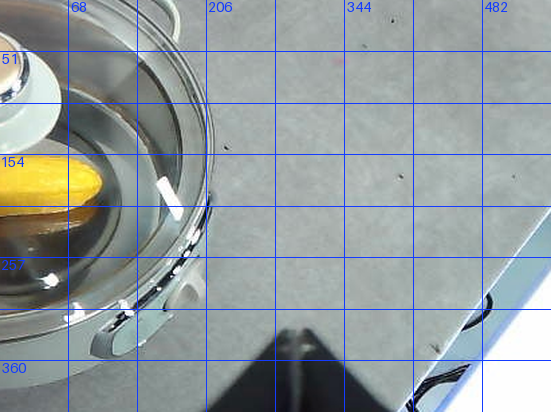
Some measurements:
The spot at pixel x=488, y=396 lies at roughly twenty-three inches from the camera.
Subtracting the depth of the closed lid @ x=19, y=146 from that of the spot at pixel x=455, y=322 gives eight inches.
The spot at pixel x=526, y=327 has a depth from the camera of twenty-four inches.
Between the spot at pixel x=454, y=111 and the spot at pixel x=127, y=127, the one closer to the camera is the spot at pixel x=127, y=127.
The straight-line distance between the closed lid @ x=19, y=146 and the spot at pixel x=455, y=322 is fifteen inches.
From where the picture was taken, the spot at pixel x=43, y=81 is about thirteen inches away.
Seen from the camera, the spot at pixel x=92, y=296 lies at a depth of thirteen inches.
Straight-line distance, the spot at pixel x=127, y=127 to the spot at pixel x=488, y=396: sixteen inches.
